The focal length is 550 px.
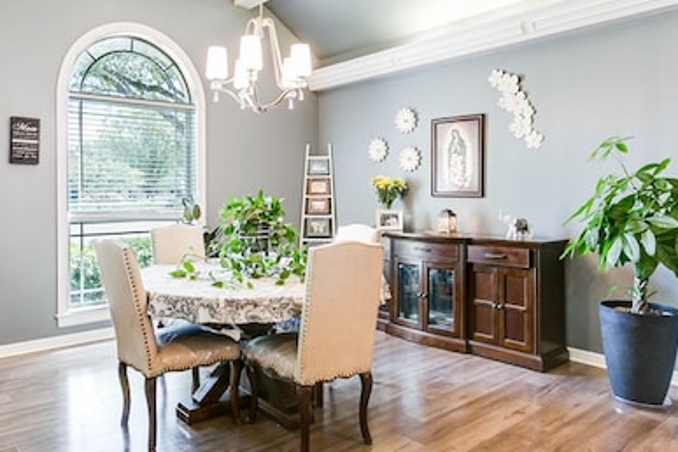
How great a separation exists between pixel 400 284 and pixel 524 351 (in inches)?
45.5

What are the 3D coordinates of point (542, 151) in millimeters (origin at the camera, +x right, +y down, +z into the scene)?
(1527, -579, 4305)

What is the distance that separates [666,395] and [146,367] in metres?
2.93

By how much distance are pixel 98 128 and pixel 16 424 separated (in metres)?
2.47

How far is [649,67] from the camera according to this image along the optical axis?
12.3 ft

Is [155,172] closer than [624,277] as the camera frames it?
No

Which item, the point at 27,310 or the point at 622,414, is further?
the point at 27,310

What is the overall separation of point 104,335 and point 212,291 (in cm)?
238

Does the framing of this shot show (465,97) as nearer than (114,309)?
No

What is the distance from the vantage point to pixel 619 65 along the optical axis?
3.89 meters

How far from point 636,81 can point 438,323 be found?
2.22m

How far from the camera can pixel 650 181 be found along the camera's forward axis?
10.7 ft

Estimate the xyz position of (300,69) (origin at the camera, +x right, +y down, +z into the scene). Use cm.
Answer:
(-22, -87, 297)

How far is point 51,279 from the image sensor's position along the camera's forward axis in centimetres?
414

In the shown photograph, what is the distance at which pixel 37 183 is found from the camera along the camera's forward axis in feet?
13.2

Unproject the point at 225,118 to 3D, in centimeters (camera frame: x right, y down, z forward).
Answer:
(-111, -104, 514)

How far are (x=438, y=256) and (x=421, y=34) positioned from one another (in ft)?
6.61

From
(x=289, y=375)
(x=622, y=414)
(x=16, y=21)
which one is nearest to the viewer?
(x=289, y=375)

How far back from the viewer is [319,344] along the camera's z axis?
8.33 ft

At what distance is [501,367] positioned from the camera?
402 cm

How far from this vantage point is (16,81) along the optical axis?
12.7 feet

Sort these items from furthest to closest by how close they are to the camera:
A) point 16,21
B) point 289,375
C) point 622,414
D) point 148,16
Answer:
point 148,16 > point 16,21 > point 622,414 > point 289,375

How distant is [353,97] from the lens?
564cm
